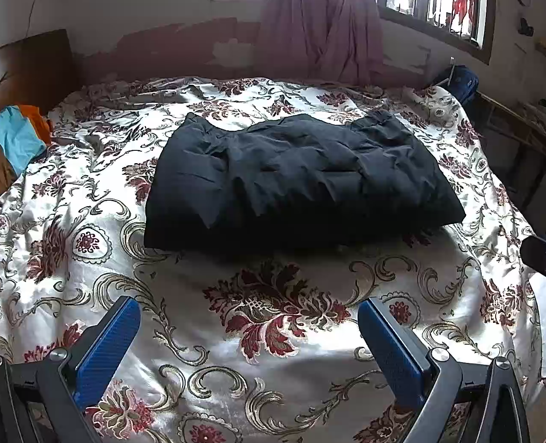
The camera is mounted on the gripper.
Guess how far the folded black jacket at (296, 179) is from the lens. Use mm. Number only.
355

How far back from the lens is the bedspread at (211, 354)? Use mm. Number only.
281

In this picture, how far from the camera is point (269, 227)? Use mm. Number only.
344

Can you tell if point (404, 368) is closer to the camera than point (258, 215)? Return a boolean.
True

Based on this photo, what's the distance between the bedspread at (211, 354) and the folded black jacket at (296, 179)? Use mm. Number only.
252

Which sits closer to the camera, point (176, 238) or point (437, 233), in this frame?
point (176, 238)

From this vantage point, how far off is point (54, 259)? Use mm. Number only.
335

